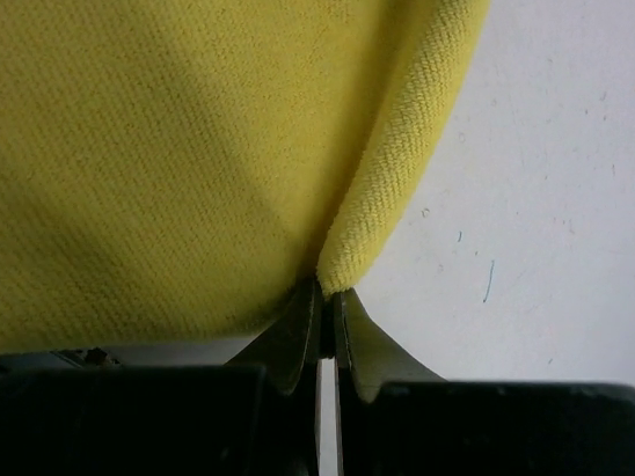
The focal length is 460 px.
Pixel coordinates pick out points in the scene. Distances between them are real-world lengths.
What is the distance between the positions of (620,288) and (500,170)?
0.25 meters

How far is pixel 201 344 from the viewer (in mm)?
138

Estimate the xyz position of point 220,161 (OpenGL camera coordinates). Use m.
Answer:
(-0.025, 0.020, -0.121)

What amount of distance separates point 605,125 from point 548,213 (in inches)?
2.83

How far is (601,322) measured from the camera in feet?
1.23

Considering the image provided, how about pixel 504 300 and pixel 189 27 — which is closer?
pixel 189 27

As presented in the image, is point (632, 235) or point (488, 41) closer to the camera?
point (488, 41)

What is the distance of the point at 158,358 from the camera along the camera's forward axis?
0.13 m

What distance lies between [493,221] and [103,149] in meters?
0.18

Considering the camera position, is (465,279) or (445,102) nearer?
(445,102)

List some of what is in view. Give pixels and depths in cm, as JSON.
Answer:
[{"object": "broad yellow sheet", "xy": [151, 125], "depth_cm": 11.0}]

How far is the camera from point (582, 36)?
230 millimetres

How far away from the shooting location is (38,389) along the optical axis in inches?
1.32

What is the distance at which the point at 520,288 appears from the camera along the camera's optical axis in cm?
26.6

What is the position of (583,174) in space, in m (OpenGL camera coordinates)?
(0.165, 0.040, -0.275)

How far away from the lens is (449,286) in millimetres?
219

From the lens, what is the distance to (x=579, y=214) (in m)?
0.29
